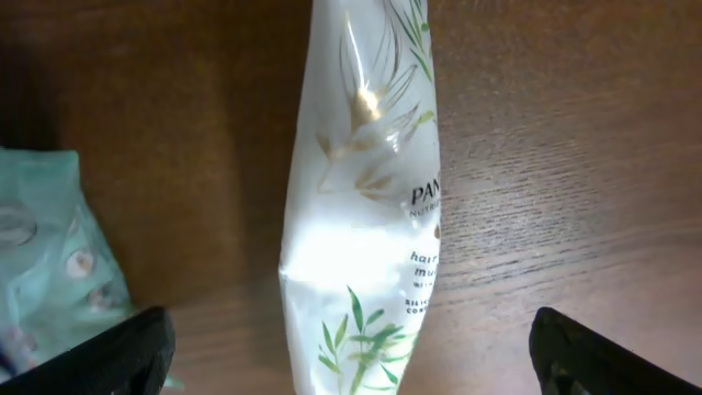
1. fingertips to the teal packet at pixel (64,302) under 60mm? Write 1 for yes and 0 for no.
0
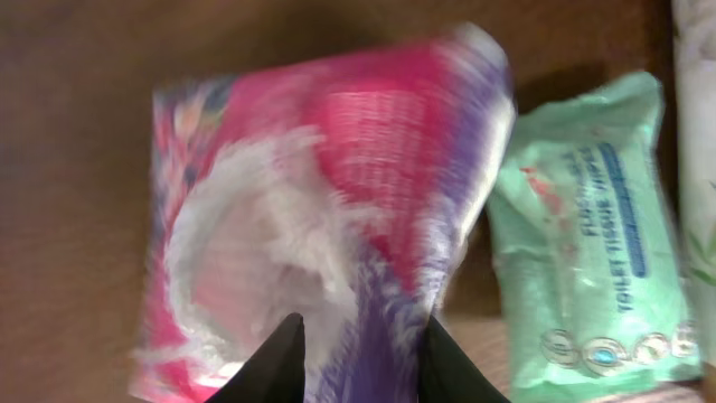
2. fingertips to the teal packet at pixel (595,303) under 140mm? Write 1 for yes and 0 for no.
1
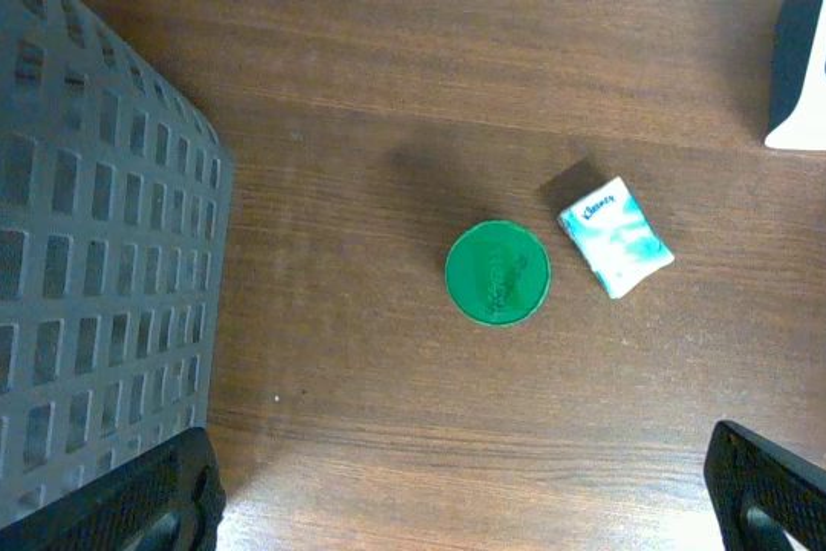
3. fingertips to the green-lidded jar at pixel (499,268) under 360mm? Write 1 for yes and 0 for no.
1
